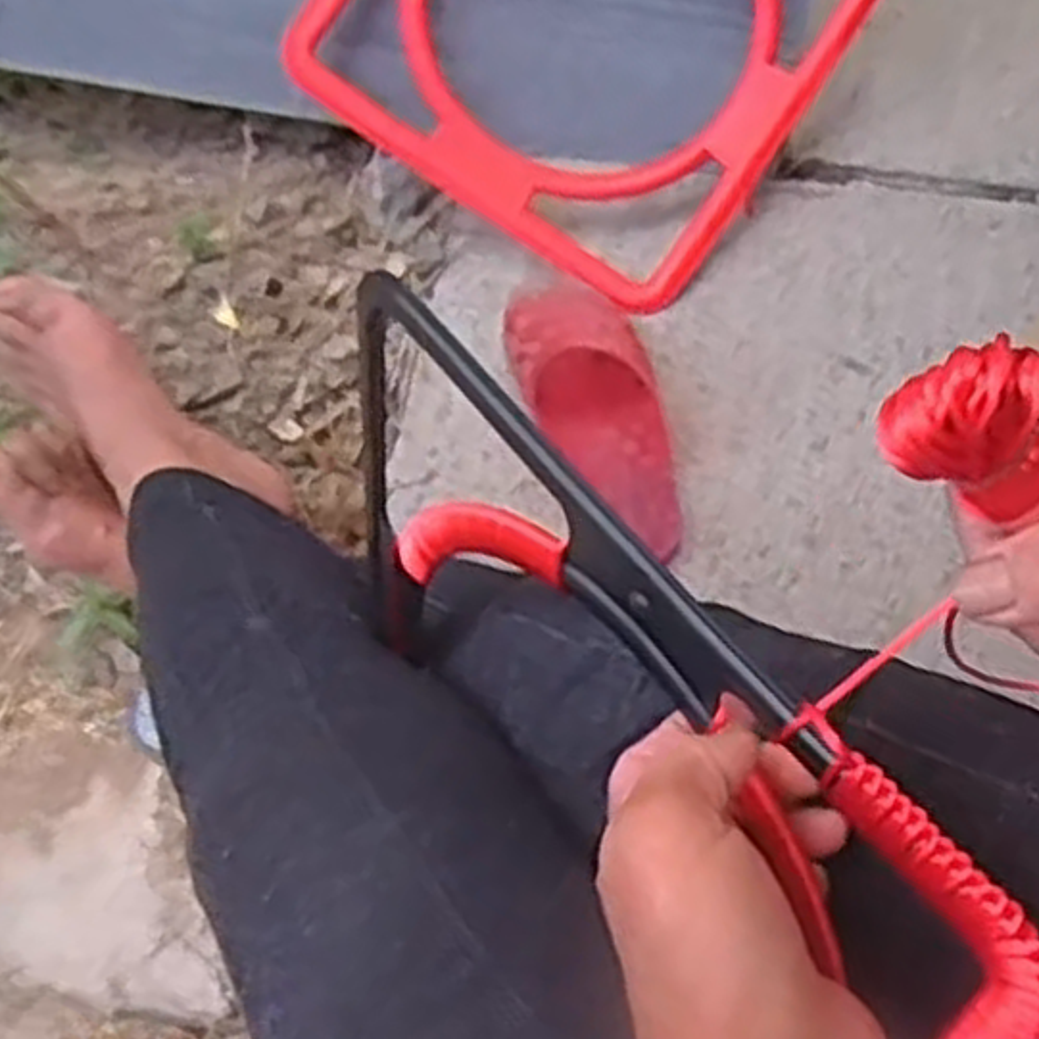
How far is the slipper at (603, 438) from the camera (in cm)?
91.6
